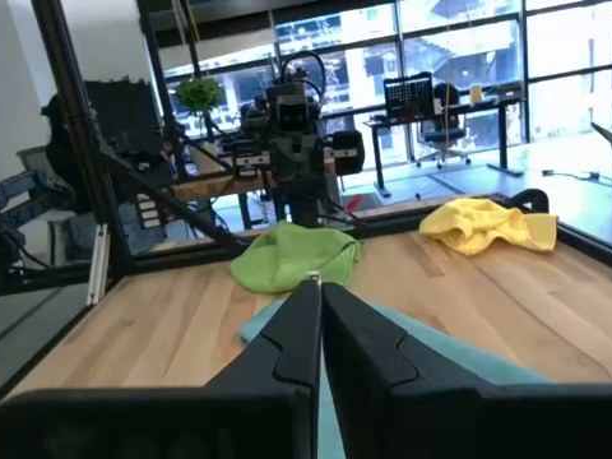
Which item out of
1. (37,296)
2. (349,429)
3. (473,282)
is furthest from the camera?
(37,296)

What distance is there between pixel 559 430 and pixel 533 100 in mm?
4867

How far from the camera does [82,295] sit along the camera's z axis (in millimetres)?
714

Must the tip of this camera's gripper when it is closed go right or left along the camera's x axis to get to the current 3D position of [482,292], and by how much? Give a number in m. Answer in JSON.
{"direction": "right", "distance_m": 0.206}

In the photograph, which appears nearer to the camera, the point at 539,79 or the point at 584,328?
the point at 584,328

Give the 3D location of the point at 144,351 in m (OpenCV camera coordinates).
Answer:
(-0.197, 0.149, 0.497)

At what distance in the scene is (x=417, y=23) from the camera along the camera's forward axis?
12.872 ft

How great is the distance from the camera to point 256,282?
2.064 ft

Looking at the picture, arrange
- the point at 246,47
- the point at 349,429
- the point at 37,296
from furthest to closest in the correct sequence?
the point at 246,47 → the point at 37,296 → the point at 349,429

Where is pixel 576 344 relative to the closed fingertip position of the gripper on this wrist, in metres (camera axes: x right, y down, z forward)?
(0.244, 0.088, 0.281)

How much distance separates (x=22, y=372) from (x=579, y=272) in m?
0.696

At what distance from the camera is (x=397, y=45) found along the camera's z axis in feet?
12.939

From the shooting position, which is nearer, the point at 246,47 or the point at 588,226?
the point at 588,226

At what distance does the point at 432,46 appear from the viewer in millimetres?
3995

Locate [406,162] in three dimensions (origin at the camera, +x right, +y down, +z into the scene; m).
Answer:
(1.024, -0.688, 4.316)

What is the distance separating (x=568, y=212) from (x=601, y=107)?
1.685m

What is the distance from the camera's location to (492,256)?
0.598 metres

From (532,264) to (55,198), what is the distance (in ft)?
2.796

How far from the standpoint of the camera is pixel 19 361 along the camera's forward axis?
1.703 ft

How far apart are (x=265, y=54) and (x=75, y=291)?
340.3cm

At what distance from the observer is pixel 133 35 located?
2823mm

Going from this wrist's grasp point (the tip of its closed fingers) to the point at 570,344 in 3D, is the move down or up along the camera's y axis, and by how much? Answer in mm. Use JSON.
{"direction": "down", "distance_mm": 89}

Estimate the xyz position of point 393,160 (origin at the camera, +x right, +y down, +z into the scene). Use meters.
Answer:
(0.887, -0.710, 4.287)

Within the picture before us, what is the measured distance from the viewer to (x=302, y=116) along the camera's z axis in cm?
57.6

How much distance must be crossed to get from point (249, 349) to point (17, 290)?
87.7 centimetres

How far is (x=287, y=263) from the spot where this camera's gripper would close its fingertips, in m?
0.523

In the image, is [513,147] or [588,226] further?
[513,147]
